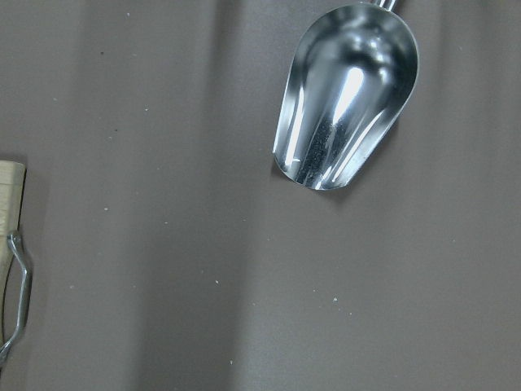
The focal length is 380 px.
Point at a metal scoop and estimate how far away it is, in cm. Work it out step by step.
Pixel: (352, 79)
Edges: (289, 74), (402, 108)
Span in pixels = √((402 − 289)² + (108 − 74)²) = 118 px
Physical span ≈ 9.2 cm
Distance = focal length × physical span / span in pixels = 380 × 9.2 / 118 = 29.6 cm
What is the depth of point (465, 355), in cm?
30.8
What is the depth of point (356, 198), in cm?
32.0
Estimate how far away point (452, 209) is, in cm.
31.6
